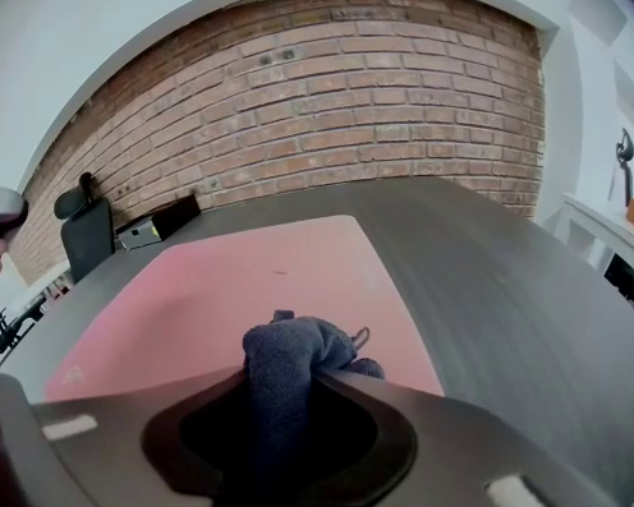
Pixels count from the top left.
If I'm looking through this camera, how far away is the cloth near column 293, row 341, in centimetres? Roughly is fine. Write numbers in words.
nine centimetres
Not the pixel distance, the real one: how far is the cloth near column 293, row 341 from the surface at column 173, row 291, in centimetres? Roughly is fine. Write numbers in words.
twenty-four centimetres
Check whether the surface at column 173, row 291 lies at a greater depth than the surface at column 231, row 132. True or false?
false
